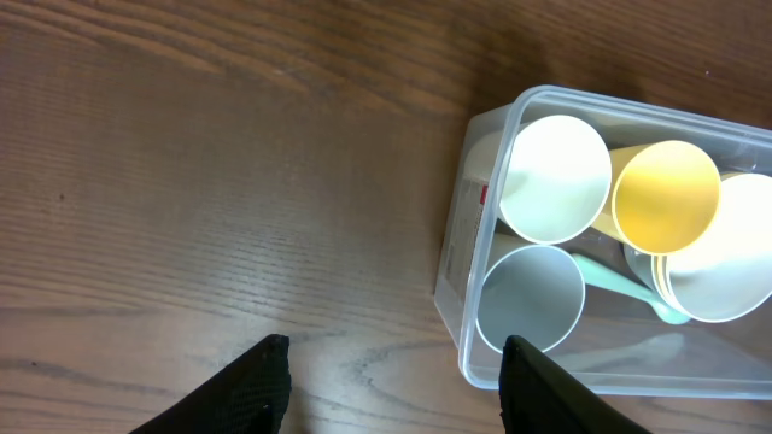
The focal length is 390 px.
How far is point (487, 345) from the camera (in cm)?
24.3
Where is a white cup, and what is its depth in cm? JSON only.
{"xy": [532, 297], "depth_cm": 28.8}
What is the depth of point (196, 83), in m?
0.270
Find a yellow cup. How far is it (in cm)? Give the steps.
Position in the image: (660, 209)
Endpoints: (646, 252), (673, 142)
Size in the image = √((673 - 646)² + (252 - 142)²) = 113 px
Physical size ≈ 7.3 cm
Distance = focal length · physical size / size in the image = 390 · 7.3 / 113 = 25.2 cm
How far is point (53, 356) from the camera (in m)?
0.288
